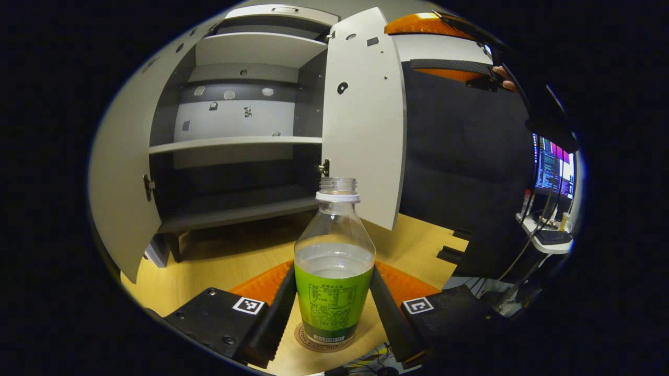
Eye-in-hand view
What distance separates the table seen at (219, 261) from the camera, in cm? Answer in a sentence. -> The table seen at (219, 261) lies at roughly 34.4 cm from the camera.
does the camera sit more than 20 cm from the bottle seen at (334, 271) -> no
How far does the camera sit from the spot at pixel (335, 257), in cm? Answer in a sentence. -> The range from the camera to the spot at pixel (335, 257) is 10.1 cm.
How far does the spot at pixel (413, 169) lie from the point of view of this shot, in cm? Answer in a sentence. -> The spot at pixel (413, 169) lies at roughly 95.3 cm from the camera.
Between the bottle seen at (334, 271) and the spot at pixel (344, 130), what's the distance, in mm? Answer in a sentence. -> The estimated distance from the spot at pixel (344, 130) to the bottle seen at (334, 271) is 348 mm.
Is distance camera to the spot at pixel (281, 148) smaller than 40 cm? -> no
